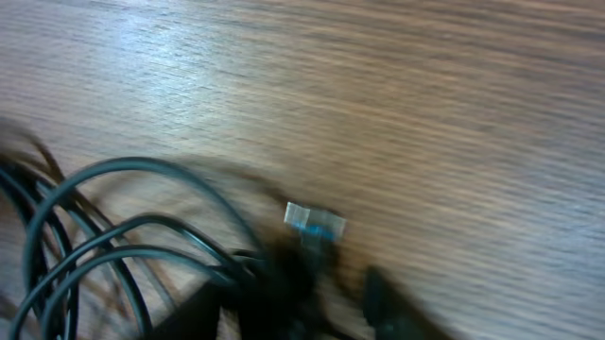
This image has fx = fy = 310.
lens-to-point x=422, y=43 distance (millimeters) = 84
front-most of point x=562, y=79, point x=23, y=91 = point x=562, y=79
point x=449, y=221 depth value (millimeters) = 89
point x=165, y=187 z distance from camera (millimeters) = 104
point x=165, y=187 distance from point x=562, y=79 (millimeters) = 121
